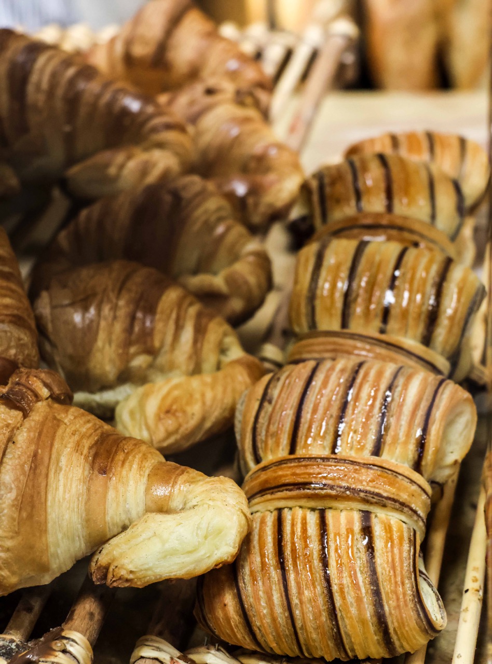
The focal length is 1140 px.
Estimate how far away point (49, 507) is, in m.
0.433
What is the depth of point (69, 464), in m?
0.439
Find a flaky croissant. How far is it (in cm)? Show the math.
Location: (337, 510)
Opposite edges: (292, 654), (382, 362)
Size in pixels = √((382 - 292)² + (654 - 362)²) = 306 px
True size ≈ 12.0 cm
Depth = focal length · true size / size in pixels = 1140 · 12.0 / 306 = 44.7 cm
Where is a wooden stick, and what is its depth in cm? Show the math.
Location: (320, 80)
Opposite edges: (290, 147), (346, 18)
Size in pixels = √((346 - 290)² + (147 - 18)²) = 141 px
True size ≈ 10.6 cm
Depth = focal length · true size / size in pixels = 1140 · 10.6 / 141 = 85.7 cm
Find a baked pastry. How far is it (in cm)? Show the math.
Location: (170, 243)
Opposite edges: (66, 227), (270, 263)
Size in pixels = √((270 - 66)² + (263 - 227)²) = 207 px
True size ≈ 10.7 cm
Depth = focal length · true size / size in pixels = 1140 · 10.7 / 207 = 58.9 cm
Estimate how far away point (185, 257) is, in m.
0.599
